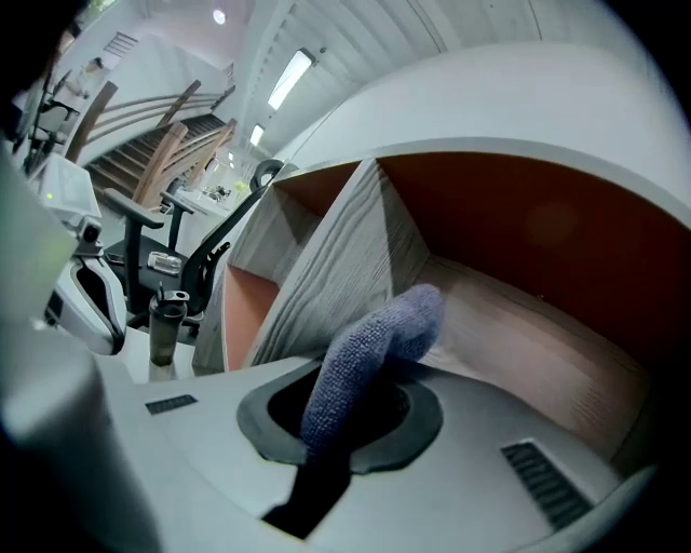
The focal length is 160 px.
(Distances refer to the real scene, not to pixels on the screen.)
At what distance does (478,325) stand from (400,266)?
0.314ft

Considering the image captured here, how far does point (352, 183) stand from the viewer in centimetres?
9.1

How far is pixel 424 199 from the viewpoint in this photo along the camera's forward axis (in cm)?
9.8

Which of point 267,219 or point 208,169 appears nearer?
point 267,219

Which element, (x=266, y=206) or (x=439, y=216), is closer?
(x=439, y=216)

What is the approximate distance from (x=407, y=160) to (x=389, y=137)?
382mm

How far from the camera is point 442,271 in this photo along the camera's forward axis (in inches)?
6.56

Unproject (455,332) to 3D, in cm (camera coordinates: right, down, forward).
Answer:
(10.6, 5.8, 13.7)

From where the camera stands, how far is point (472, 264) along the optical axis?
0.446ft

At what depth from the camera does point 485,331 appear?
11.9 cm

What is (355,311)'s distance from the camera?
0.135 meters

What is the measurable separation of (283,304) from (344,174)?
113mm

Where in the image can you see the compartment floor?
(518, 334)

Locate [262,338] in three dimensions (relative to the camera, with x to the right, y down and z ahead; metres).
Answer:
(-0.054, 0.043, 0.094)

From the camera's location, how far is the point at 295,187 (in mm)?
246

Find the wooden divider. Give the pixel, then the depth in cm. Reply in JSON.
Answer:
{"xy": [329, 274], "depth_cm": 10.3}

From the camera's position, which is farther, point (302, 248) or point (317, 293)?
point (302, 248)

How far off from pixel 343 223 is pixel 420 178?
5.2 centimetres

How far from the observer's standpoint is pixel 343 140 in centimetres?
51.9

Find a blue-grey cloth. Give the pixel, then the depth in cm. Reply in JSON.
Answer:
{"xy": [367, 351], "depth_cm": 6.0}
